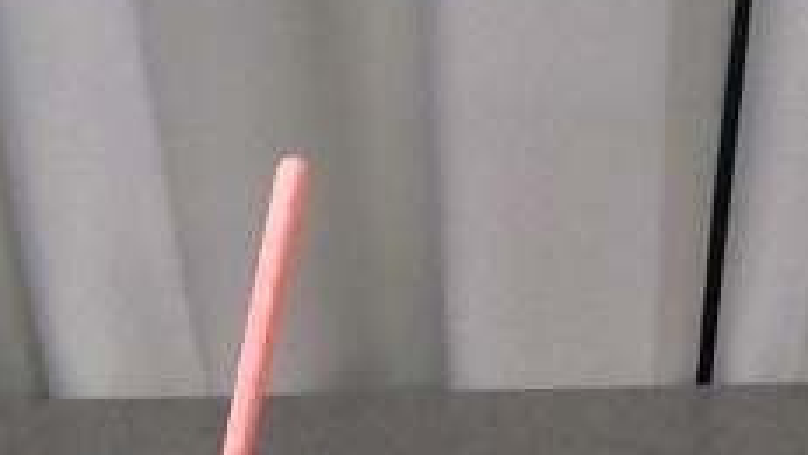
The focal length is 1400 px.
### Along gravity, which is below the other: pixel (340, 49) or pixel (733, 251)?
Pixel (733, 251).

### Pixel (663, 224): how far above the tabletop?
83mm.

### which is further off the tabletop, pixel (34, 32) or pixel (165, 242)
Pixel (34, 32).

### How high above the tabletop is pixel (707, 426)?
0mm.

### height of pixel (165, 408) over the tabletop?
0mm.

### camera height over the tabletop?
343mm.

